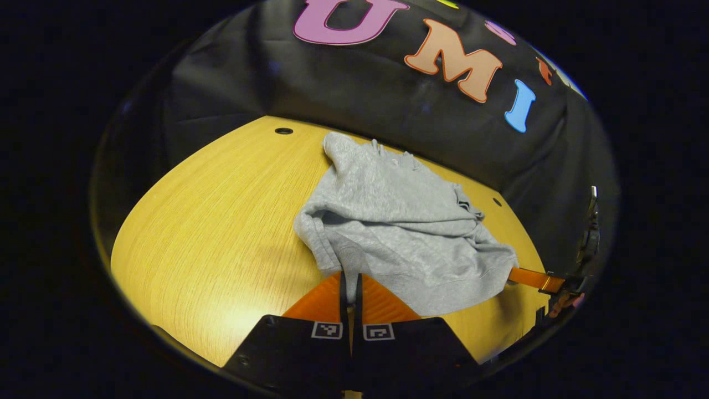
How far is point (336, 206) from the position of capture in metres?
0.224

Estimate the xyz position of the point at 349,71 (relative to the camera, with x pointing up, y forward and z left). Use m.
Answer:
(0.425, 0.369, 0.015)

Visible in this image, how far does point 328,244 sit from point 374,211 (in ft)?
0.339

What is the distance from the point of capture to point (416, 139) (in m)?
0.516

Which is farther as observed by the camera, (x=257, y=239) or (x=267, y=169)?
(x=267, y=169)

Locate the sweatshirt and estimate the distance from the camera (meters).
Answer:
(399, 233), 0.246 meters

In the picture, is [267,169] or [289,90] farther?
[289,90]

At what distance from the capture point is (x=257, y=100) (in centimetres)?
43.6

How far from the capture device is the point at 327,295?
103mm

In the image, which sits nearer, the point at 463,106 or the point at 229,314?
the point at 229,314

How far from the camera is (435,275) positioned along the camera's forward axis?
0.671ft

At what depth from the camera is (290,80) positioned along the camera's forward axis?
395 mm

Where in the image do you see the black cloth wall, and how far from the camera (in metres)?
(360,83), 0.399 metres

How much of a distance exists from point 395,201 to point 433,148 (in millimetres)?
389

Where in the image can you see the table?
[210, 221]

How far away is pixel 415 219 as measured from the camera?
0.864 ft

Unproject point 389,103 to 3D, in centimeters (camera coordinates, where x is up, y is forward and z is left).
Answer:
(33.4, 43.8, -10.3)

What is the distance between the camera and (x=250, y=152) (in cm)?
31.6

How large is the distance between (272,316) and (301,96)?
0.594 metres

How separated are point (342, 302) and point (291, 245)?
0.120 metres
